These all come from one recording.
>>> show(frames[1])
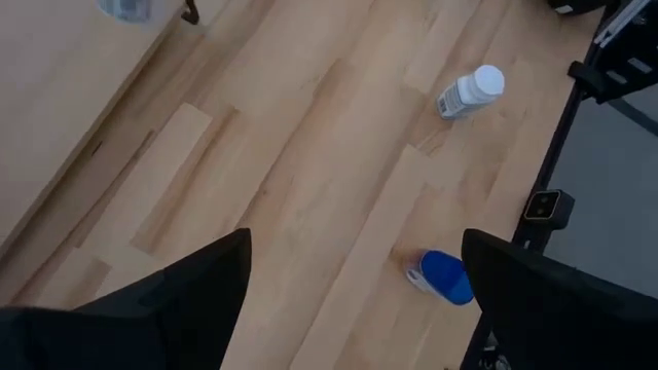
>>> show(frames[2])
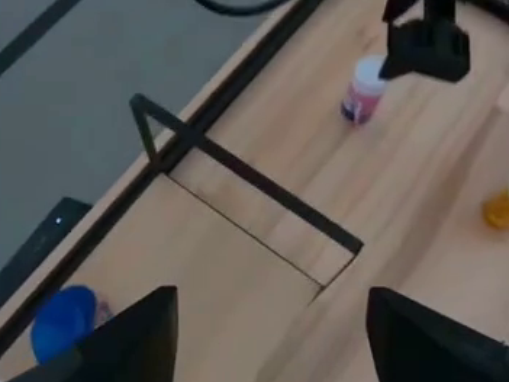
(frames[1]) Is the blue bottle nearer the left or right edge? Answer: Right.
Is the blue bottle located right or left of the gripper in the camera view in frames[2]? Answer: Left.
